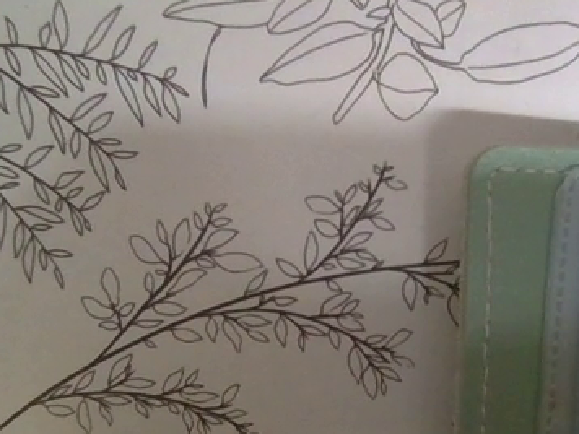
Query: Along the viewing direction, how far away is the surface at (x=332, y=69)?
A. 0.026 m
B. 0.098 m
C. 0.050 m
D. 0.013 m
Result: B.
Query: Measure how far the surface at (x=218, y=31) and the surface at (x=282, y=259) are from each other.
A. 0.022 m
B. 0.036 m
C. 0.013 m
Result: B.
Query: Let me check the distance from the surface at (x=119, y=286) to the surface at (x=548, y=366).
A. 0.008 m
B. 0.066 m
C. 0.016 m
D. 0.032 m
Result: B.
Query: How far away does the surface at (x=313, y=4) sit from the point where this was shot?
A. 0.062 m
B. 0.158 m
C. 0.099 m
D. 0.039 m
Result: C.
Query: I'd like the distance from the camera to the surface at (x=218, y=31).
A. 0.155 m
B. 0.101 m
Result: B.
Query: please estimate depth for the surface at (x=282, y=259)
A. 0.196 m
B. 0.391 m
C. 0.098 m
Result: C.
